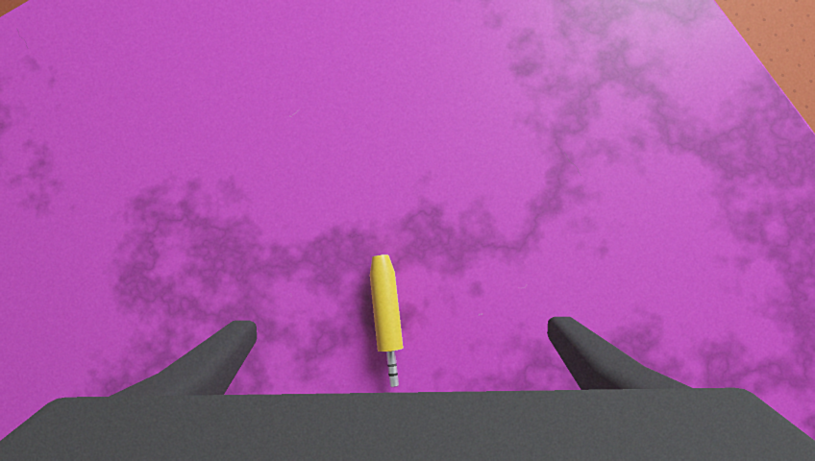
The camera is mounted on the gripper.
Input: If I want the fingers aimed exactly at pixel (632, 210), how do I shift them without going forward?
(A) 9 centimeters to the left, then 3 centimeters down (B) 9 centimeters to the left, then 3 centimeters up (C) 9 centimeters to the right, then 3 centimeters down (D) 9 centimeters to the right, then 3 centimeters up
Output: (D)
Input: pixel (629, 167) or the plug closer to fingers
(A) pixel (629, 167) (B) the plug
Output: (B)
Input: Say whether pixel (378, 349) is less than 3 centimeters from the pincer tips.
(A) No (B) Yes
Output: (A)
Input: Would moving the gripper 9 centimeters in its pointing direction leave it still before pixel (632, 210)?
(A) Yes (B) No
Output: (B)
